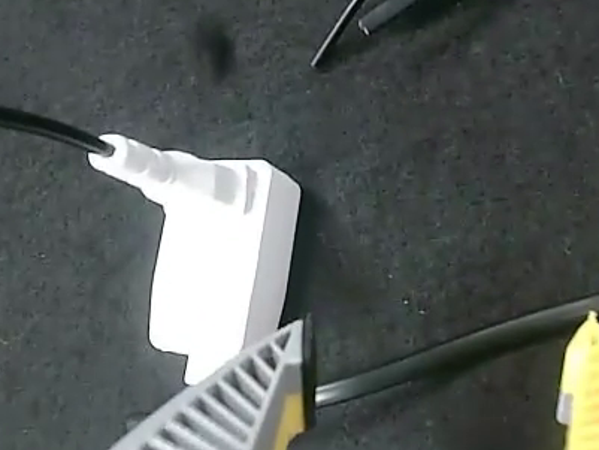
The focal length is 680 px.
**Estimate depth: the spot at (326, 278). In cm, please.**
17.0

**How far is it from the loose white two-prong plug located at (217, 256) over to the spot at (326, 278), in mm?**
28

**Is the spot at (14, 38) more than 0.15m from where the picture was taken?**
yes

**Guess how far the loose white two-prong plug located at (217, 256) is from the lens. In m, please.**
0.163

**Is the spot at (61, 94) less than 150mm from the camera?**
no

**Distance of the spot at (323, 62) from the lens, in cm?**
18.8

